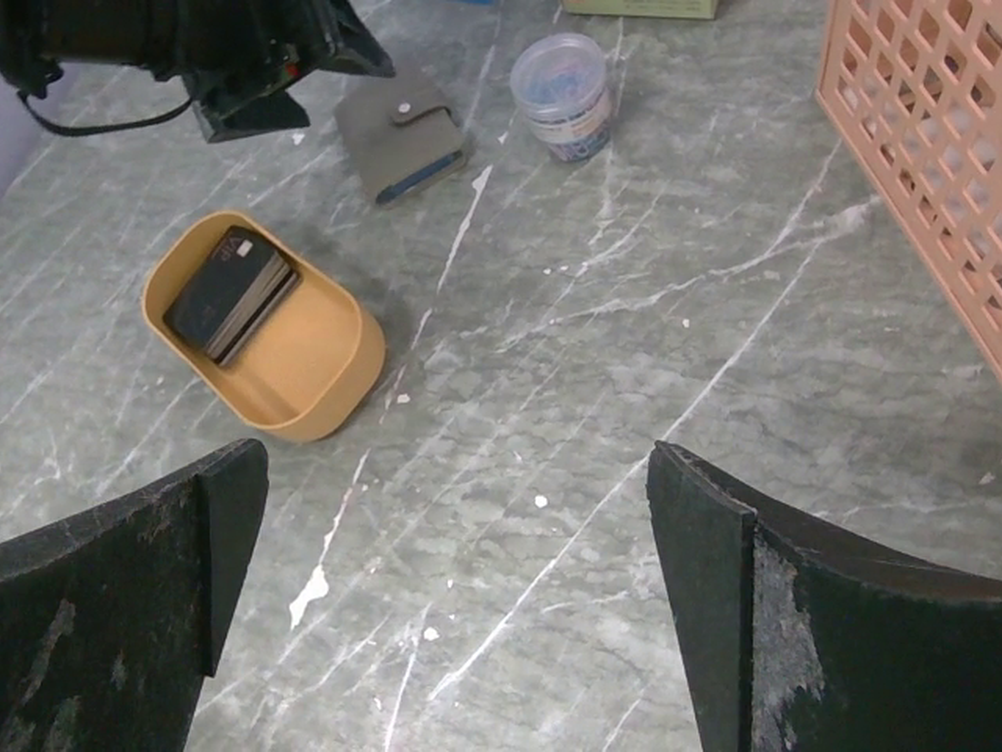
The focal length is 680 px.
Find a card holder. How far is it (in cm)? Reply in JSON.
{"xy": [407, 148], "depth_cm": 48.2}
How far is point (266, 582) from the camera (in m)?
0.418
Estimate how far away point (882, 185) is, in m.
0.376
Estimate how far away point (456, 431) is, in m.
0.413
